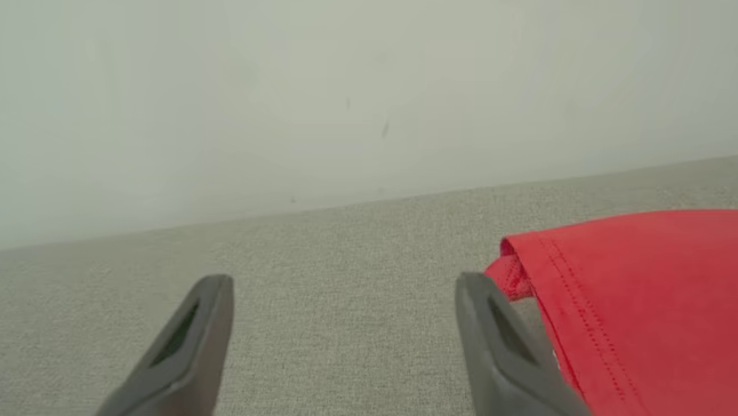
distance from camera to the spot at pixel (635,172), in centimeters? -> 41.6
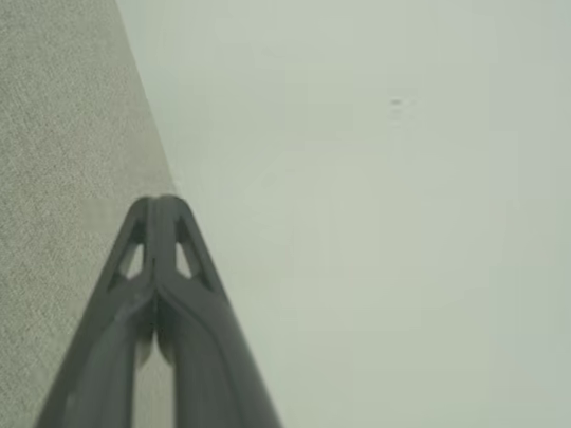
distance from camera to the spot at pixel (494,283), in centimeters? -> 78.6
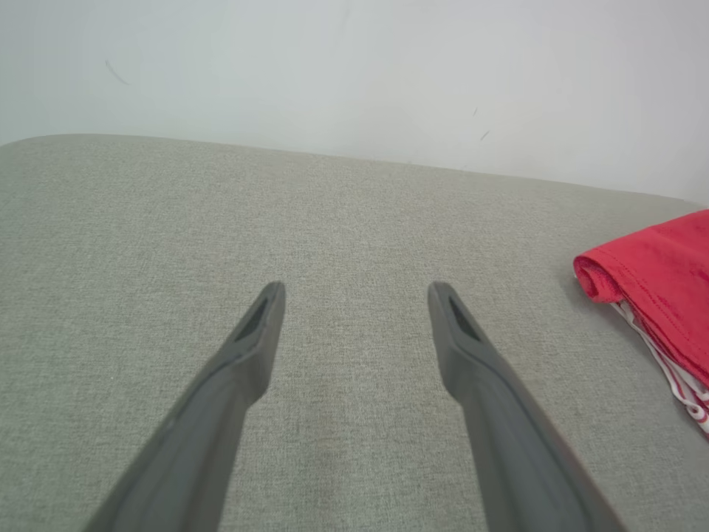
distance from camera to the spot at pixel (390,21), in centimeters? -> 47.7
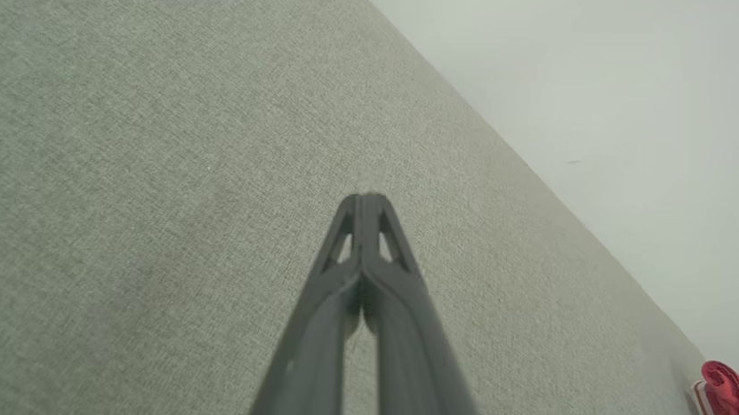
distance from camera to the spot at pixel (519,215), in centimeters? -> 36.7
